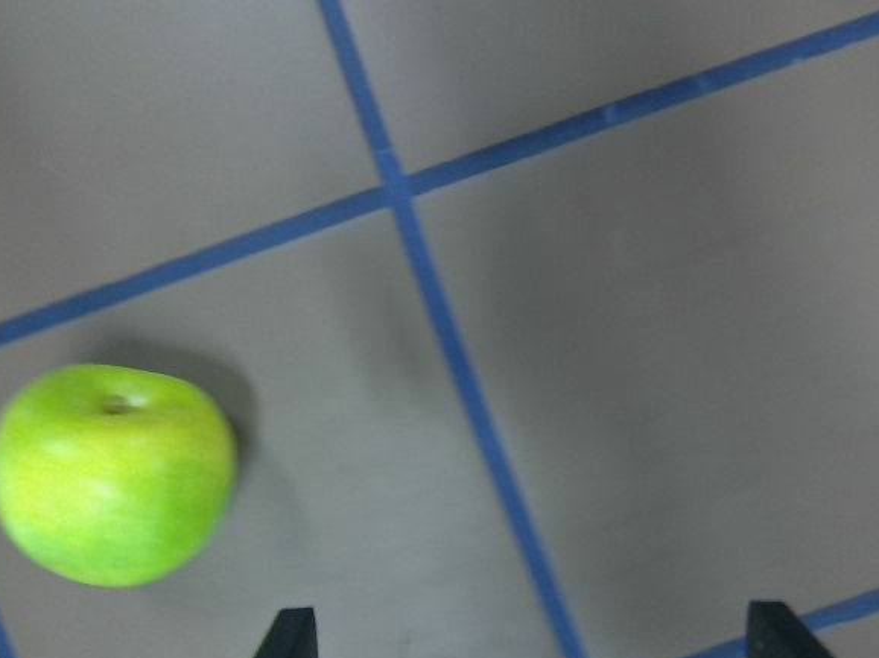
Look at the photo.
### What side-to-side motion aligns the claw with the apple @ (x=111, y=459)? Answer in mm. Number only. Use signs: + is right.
-144

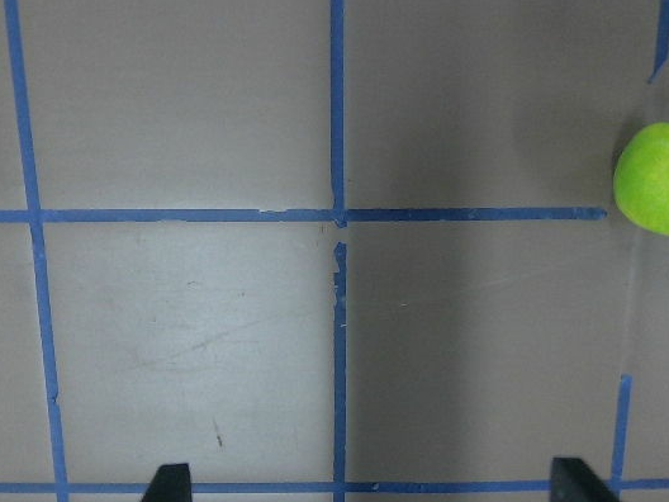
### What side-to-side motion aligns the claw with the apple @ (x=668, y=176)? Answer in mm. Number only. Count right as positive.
222

